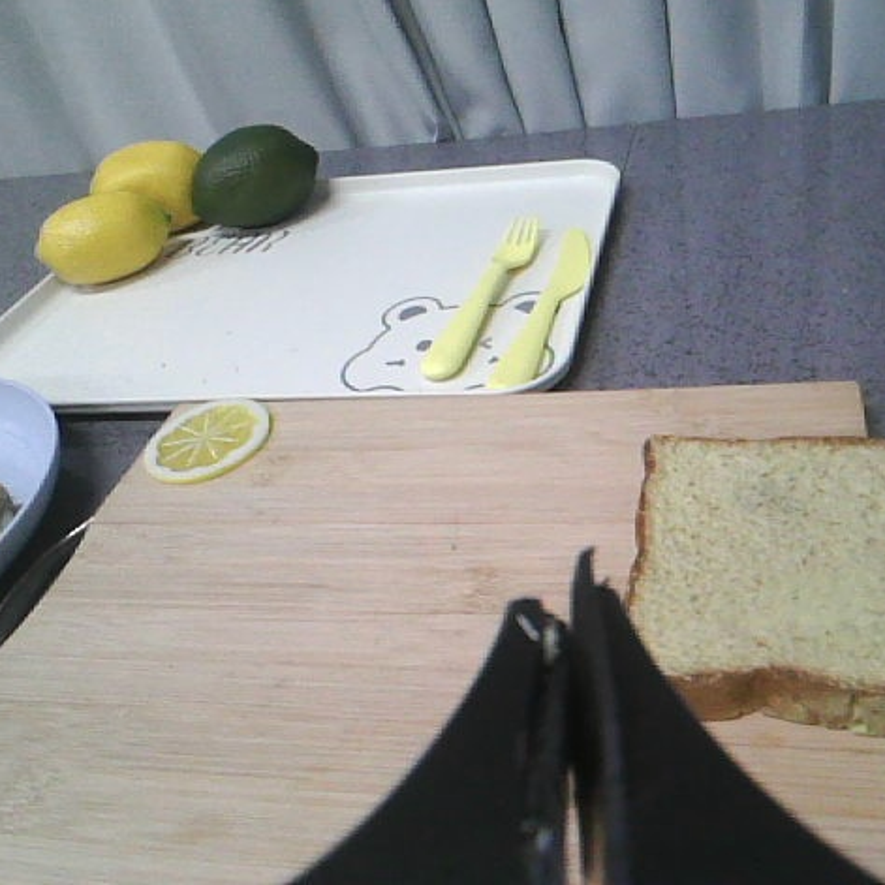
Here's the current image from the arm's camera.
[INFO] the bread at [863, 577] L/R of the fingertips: Right.
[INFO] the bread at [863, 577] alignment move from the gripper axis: Right 96 mm, down 79 mm.
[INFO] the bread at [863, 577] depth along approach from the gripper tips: 153 mm.
